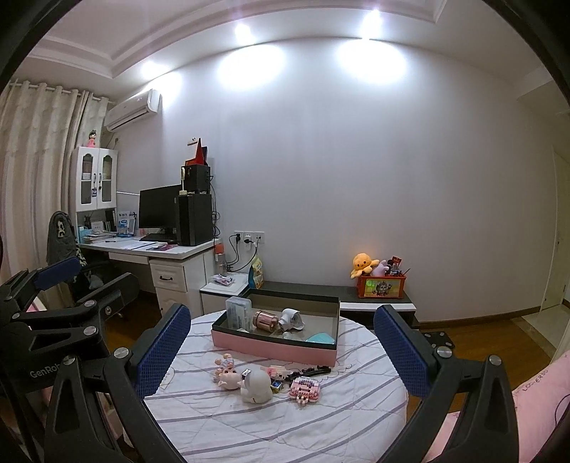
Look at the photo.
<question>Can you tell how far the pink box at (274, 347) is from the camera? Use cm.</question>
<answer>41.0 cm</answer>
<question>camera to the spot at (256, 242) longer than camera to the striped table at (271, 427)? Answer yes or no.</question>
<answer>yes</answer>
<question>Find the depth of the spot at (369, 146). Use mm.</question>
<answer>1375 mm</answer>
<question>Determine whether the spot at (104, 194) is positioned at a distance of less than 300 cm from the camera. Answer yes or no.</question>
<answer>yes</answer>
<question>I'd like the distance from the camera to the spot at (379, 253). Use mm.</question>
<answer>1487 mm</answer>
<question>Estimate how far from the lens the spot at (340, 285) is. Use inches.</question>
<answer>62.5 in</answer>
